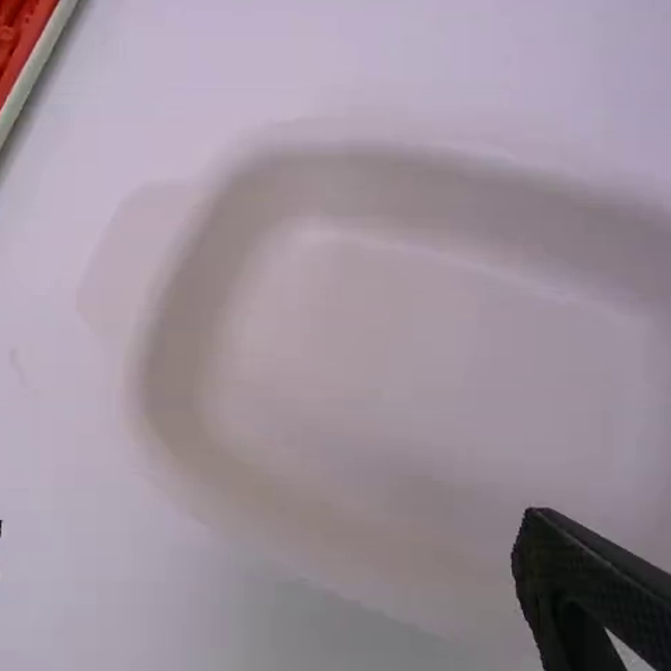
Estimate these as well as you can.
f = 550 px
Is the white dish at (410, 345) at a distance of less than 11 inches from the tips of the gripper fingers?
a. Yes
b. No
a. Yes
